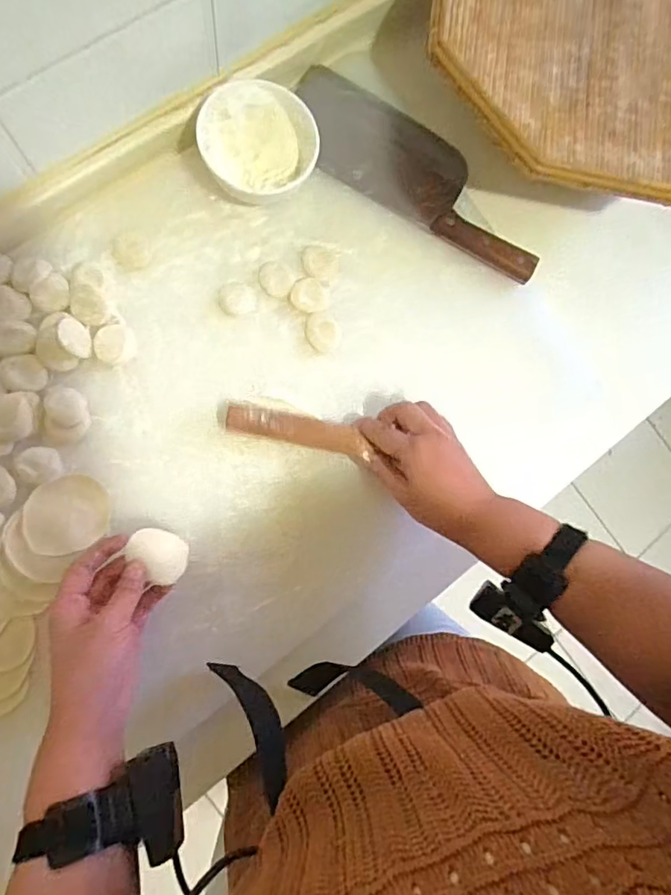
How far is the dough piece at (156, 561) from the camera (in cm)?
47.6
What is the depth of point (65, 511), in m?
0.50
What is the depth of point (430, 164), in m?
0.55
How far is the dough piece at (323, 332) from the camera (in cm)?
55.2
